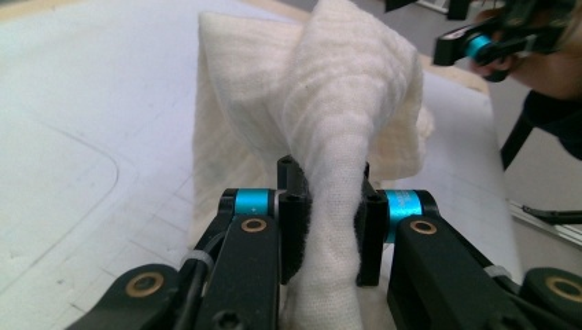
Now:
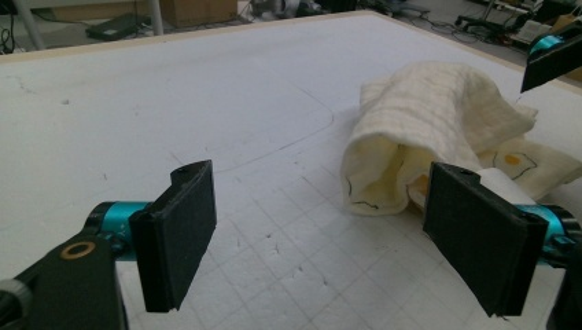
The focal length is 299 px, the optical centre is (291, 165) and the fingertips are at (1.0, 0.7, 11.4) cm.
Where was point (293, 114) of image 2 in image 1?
[53, 187]
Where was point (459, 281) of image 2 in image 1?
out of view
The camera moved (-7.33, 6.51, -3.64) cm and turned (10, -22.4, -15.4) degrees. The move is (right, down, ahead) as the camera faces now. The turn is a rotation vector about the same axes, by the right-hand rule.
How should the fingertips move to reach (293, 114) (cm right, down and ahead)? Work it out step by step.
Same point in image 1: (53, 187)
Lens distortion: small
Corrected for the turn = (53, 187) rotated by (-10, 22.4, 15.4) degrees = (198, 192)
Parallax in x = 198 - 293 = -95 px
Pixels from centre = 198 - 291 = -93 px
Depth = (focal length * move right - pixels from centre * move ahead) / parallax = (299 * (-7.33) - (-93) * (-3.64)) / (-95) = (-2191.67 - 338.52) / (-95) = -2530.19 / (-95) = 26.6 cm
Right of the camera = (x - centre x) * depth / focal length = (293 - 291) * 26.6 / 299 = 0.2 cm
Down from the camera = (y - centre y) * depth / focal length = (114 - 165) * 26.6 / 299 = -4.5 cm
Offset = (right, down, depth) - fingertips = (0.2, -4.5, 26.6) - (1.0, 0.7, 11.4) = (-0.8, -5.2, 15.2) cm
Between the fingers? no
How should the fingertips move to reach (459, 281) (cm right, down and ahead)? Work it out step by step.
Same point in image 1: out of view, so can't triangulate
Estimated depth ~ 16.0 cm
Right of the camera = (x - centre x) * depth / focal length = (459 - 291) * 16.0 / 299 = 9.0 cm
Down from the camera = (y - centre y) * depth / focal length = (281 - 165) * 16.0 / 299 = 6.2 cm
Offset = (right, down, depth) - fingertips = (9.0, 6.2, 16.0) - (1.0, 0.7, 11.4) = (8.0, 5.5, 4.6) cm
Between the fingers? no
